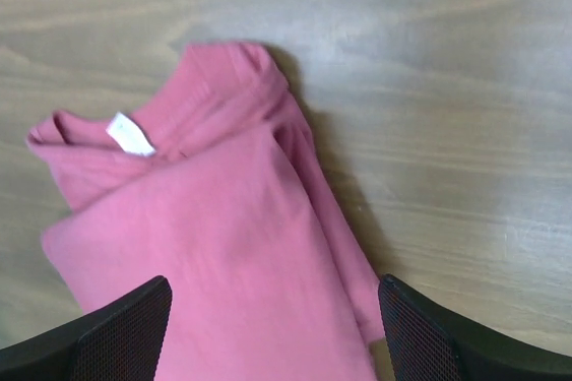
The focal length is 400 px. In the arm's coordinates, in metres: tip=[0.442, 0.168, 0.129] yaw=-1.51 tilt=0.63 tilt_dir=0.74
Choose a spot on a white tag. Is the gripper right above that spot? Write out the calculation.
White tag: at (126, 133)
Going straight down, the gripper lands at: (354, 196)
Offset right in the picture ~ -0.168 m
Offset up in the picture ~ 0.030 m
Picture right, in the arm's axes = (cos(yaw), sin(yaw)) = (cos(-1.51), sin(-1.51)) = (0.061, -0.998)
Picture up, in the arm's axes = (-sin(yaw), cos(yaw)) = (0.998, 0.061)
Move = offset right * picture right + offset up * picture up = -0.168 * (0.061, -0.998) + 0.030 * (0.998, 0.061) = (0.020, 0.169) m
Target = tip + move = (0.442, 0.168) + (0.020, 0.169) = (0.462, 0.337) m
Length of the move = sqrt(0.020**2 + 0.169**2) = 0.170 m
Lined up (within 0.02 m)? 0.170 >= 0.02, so no
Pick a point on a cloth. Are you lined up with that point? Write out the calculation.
Cloth: at (230, 212)
Going straight down, the gripper lands at: (354, 196)
Offset right in the picture ~ -0.066 m
Offset up in the picture ~ -0.007 m
Picture right, in the arm's axes = (cos(yaw), sin(yaw)) = (cos(-1.51), sin(-1.51)) = (0.061, -0.998)
Picture up, in the arm's axes = (-sin(yaw), cos(yaw)) = (0.998, 0.061)
Move = offset right * picture right + offset up * picture up = -0.066 * (0.061, -0.998) + (-0.007) * (0.998, 0.061) = (-0.011, 0.065) m
Target = tip + move = (0.442, 0.168) + (-0.011, 0.065) = (0.431, 0.233) m
Length of the move = sqrt((-0.011)**2 + 0.065**2) = 0.066 m
Lined up (within 0.02 m)? 0.066 >= 0.02, so no
